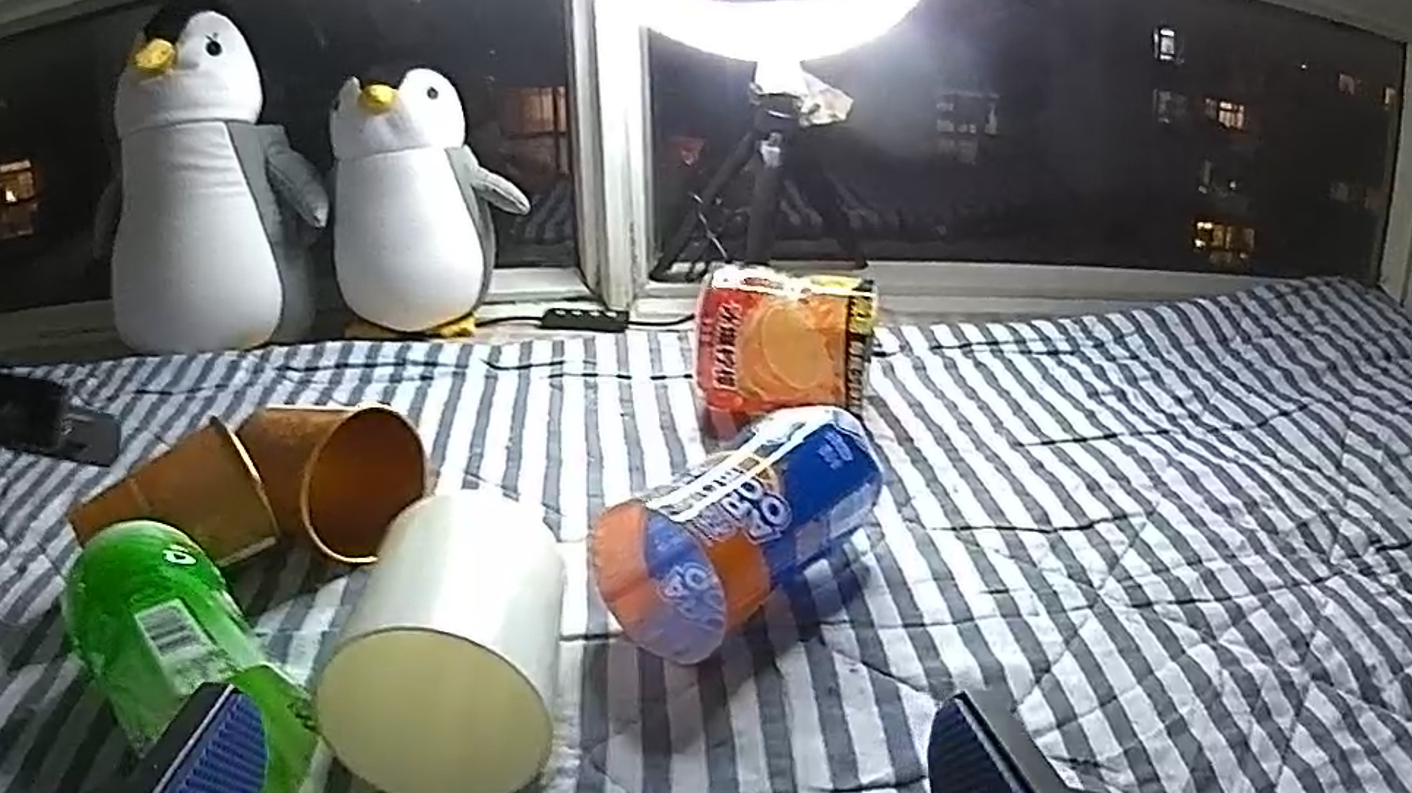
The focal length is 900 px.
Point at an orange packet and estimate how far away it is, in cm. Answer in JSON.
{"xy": [779, 338], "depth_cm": 48.7}
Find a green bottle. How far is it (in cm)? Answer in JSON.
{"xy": [154, 628], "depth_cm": 27.4}
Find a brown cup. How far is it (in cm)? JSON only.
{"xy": [341, 469], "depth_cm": 41.5}
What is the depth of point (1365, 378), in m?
0.480
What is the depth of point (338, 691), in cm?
26.1
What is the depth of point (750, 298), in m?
0.495
